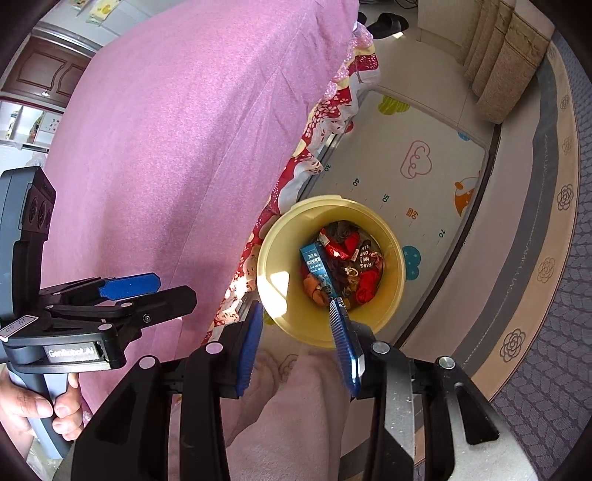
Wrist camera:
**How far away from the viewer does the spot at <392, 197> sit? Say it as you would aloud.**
Sixty-two centimetres.

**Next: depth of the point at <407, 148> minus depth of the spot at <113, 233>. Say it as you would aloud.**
Thirty-five centimetres.

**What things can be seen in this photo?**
A yellow bucket with small colorful items in it, a pink-covered bed or sofa, a light mat with cartoon prints, a patterned rug, a curtain, dark footwear, a brown cabinet door, and a hand with black and blue grippers are in view.

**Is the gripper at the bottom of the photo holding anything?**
Its jaws are open with the yellow bucket beyond them, and nothing is clearly gripped between them.

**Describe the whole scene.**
This is an indoor room seen from above, with a yellow bucket of small wrapped-looking items near the center, next to a large pink-covered piece of furniture. A light mat with cartoon prints lies on the floor behind the bucket, and a patterned rug is on the right. Black and blue gripper jaws reach in from the bottom, and a hand holds another gripper device at the left.

